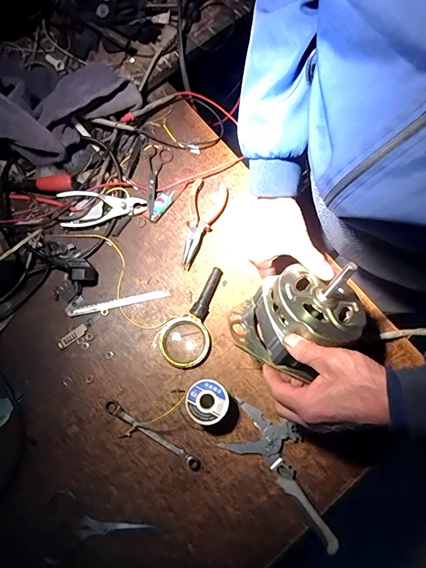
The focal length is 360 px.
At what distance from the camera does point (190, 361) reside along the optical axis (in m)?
0.498

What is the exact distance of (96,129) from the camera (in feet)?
1.948

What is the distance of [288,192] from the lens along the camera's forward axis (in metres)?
0.427

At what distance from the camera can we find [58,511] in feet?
1.481

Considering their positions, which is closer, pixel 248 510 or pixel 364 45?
pixel 364 45

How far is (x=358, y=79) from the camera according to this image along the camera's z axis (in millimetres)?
285

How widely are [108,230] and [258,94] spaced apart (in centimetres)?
29.0

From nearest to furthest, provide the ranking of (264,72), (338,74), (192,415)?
(338,74), (264,72), (192,415)

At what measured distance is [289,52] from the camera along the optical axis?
36.9cm

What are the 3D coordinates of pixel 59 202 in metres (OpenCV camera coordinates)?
(-0.237, -0.127, 0.556)

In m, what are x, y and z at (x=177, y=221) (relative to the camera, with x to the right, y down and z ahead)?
(-0.055, -0.097, 0.561)

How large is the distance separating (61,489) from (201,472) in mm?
177

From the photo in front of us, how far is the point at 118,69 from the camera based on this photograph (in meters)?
0.597

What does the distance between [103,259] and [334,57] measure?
1.283ft

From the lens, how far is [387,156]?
0.886 ft

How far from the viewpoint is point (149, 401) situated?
0.486 m

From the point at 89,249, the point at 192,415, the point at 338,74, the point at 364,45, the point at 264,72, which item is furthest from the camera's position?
the point at 89,249

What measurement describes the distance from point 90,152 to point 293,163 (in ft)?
1.112

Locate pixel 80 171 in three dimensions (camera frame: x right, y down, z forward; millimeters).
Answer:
(-206, -175, 557)

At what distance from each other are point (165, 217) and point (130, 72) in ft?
0.851

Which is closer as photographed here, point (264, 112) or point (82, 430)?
point (264, 112)

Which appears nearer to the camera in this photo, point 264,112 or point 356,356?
point 356,356

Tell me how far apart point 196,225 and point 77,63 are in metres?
0.343
